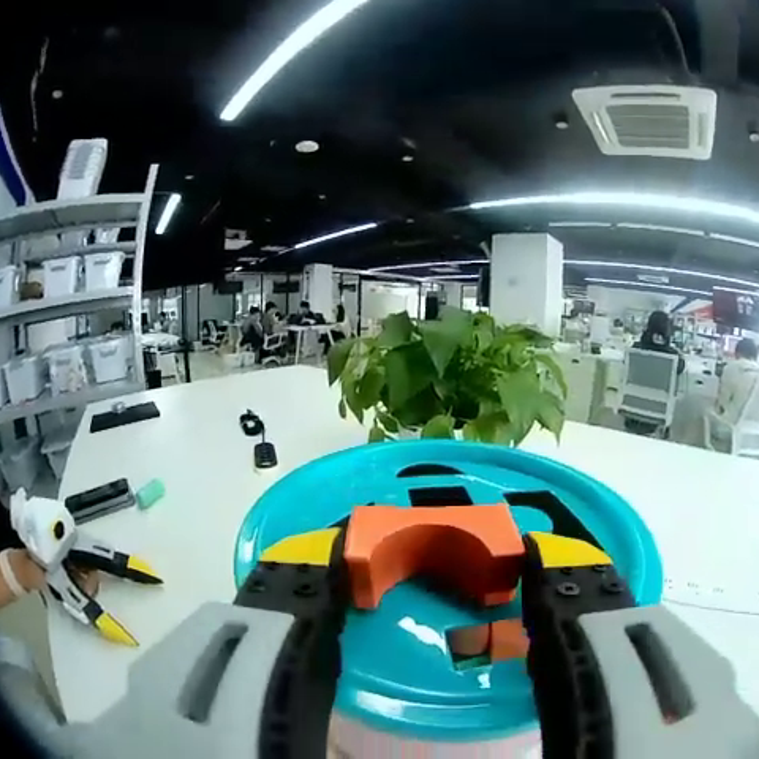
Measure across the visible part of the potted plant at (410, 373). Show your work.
True size: about 34.7 cm
Edge pixels: (329, 371), (561, 377)
Apparent size = sqrt((561 - 329)^2 + (377 - 371)^2) = 232 px
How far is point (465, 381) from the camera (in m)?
0.44
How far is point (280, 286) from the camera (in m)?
5.86
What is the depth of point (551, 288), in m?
5.29
